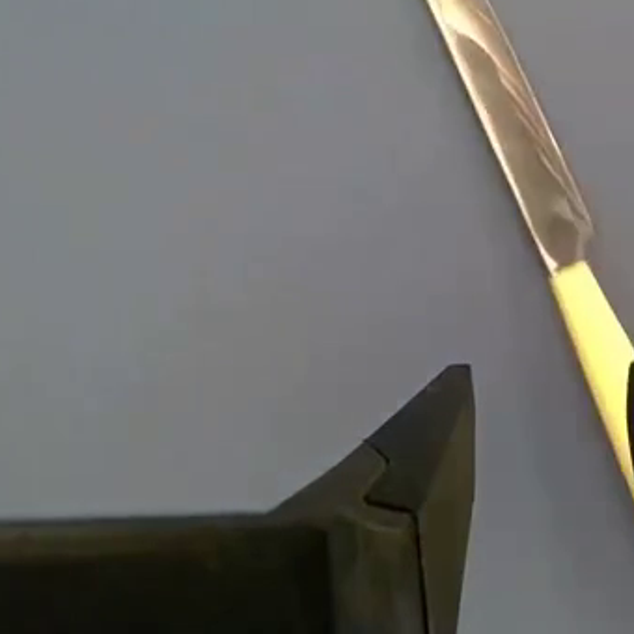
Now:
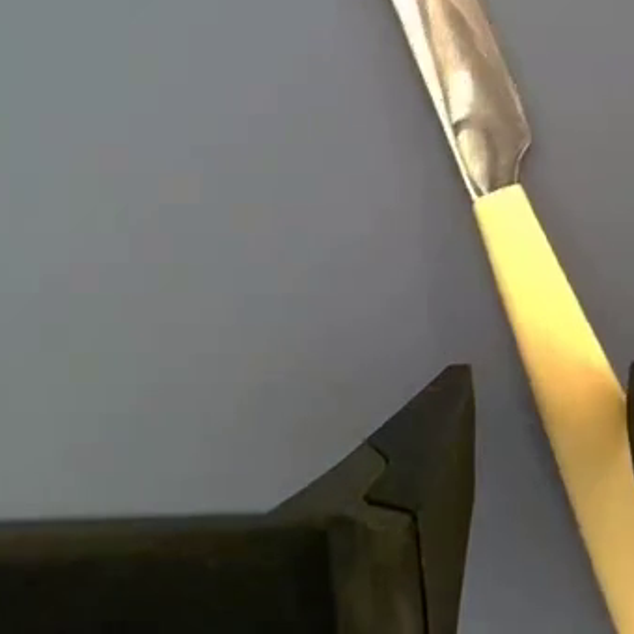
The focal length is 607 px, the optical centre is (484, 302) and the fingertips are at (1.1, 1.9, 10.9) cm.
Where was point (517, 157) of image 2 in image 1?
[583, 242]
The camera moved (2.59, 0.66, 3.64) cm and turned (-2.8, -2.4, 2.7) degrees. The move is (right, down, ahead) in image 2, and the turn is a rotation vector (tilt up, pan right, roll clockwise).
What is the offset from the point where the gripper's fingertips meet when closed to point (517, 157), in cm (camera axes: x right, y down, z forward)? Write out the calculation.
In image 1: (583, 242)
Lens distortion: small
Corrected for the turn = (583, 242) rotated by (2.8, 2.4, -2.7) degrees = (606, 206)
Shift in x = 606 - 517 = 89 px
Pixels from centre = 606 - 484 = 122 px
Depth = (focal length * move right - pixels from centre * move ahead) / shift = (607 * 2.59 - 122 * 3.64) / 89 = (1572.13 - 444.08) / 89 = 1128.05 / 89 = 12.7 cm
Right of the camera = (x - centre x) * depth / focal length = (517 - 484) * 12.7 / 607 = 0.7 cm
Down from the camera = (y - centre y) * depth / focal length = (157 - 302) * 12.7 / 607 = -3.0 cm
Offset = (right, down, depth) - fingertips = (0.7, -3.0, 12.7) - (1.1, 1.9, 10.9) = (-0.4, -4.9, 1.8) cm
Between the fingers? no
